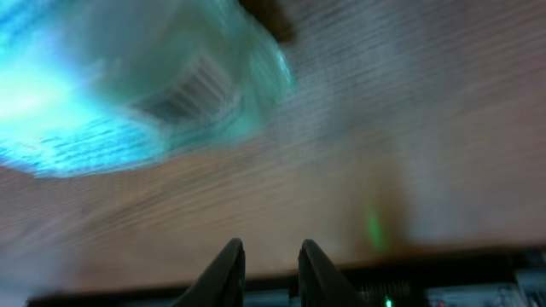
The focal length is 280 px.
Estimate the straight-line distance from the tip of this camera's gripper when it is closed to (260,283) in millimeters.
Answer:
255

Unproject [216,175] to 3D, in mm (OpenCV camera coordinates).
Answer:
(-30, 13, 153)

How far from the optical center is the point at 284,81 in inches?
4.01

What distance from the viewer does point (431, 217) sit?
18.8cm

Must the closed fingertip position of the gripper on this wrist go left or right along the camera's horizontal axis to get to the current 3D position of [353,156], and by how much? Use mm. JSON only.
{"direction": "right", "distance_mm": 41}

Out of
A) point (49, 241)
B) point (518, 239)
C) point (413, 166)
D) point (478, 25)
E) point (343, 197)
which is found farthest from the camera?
point (49, 241)

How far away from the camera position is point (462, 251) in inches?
9.29

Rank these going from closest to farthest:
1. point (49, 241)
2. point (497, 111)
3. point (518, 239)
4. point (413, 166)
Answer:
point (497, 111)
point (413, 166)
point (518, 239)
point (49, 241)

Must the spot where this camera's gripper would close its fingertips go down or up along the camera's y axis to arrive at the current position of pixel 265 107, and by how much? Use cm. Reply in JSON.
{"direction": "up", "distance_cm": 5.3}

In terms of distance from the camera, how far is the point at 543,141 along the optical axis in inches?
4.88

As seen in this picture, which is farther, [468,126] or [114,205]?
[114,205]

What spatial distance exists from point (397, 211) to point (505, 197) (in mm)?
61

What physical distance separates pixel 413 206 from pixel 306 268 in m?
0.125

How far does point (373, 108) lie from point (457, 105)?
3.3 centimetres

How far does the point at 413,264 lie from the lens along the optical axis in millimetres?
260

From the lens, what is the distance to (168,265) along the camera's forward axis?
30.0 cm

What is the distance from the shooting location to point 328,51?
9.2cm

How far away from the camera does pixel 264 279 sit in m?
0.305

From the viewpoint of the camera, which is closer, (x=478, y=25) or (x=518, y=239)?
(x=478, y=25)

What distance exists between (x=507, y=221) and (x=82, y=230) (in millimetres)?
321

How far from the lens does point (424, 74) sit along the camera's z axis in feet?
0.319

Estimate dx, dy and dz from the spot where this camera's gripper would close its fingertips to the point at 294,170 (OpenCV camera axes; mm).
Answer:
(13, -25, 52)

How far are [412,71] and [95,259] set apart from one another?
13.26 inches

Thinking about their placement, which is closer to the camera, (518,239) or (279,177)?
(279,177)

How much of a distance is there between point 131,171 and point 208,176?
0.138ft

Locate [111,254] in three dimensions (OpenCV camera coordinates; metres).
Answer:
(-0.159, 0.103, 0.275)

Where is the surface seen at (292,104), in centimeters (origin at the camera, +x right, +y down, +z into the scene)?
(0.9, -1.9, 11.0)
